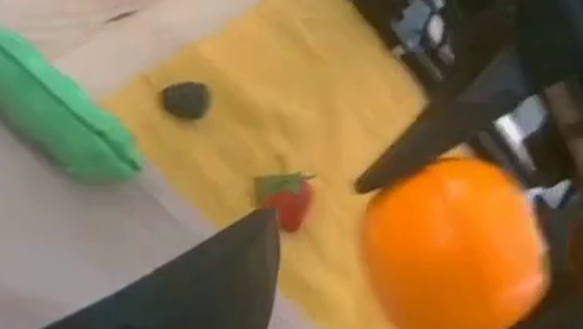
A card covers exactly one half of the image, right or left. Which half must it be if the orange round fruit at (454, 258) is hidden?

right

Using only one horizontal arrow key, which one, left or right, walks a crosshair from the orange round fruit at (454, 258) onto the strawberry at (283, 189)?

left

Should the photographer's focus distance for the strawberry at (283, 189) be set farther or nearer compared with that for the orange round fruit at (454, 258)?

farther

